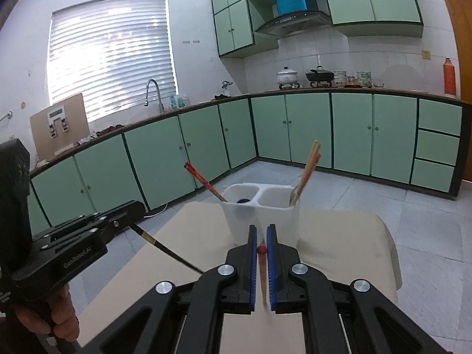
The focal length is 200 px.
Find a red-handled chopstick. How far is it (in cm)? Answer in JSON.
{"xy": [187, 165], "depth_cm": 31.9}
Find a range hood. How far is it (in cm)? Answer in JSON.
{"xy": [292, 23], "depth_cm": 151.2}
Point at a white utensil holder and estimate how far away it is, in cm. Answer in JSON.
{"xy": [267, 209], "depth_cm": 33.5}
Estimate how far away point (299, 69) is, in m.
2.110
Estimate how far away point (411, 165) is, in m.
1.244
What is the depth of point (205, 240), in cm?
45.4
